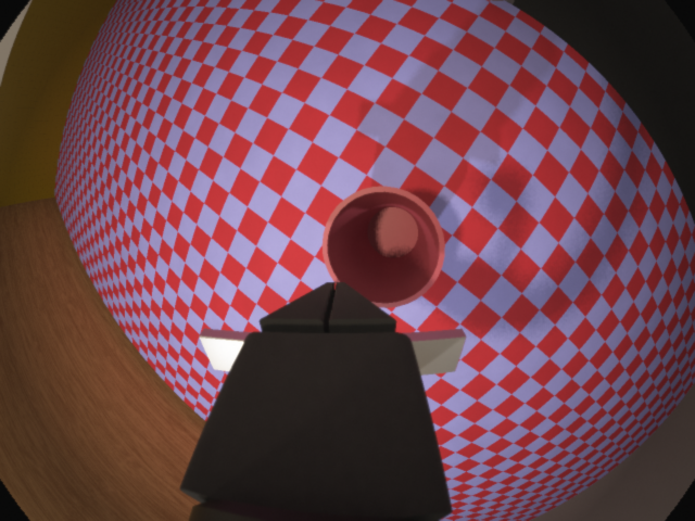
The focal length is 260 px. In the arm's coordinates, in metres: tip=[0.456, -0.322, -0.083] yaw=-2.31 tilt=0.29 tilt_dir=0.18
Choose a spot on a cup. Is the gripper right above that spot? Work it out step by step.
Cup: at (384, 245)
Spot straight below the gripper: (339, 282)
Error right in the image: about 0.018 m
Error up in the image: about 0.010 m
Image right, in the arm's axes = (cos(yaw), sin(yaw)) = (cos(-2.31), sin(-2.31)) = (-0.674, -0.739)
Image up, in the arm's axes = (-sin(yaw), cos(yaw)) = (0.739, -0.674)
Move = error right * image right + error up * image up = 0.018 * (-0.674, -0.739) + 0.010 * (0.739, -0.674) = (-0.005, -0.020) m
New position = tip + move = (0.456, -0.322) + (-0.005, -0.020) = (0.451, -0.342) m
Distance to move = sqrt((-0.005)^2 + (-0.020)^2) = 0.021 m
Lined up (within 0.02 m)? 0.021 >= 0.02, so no
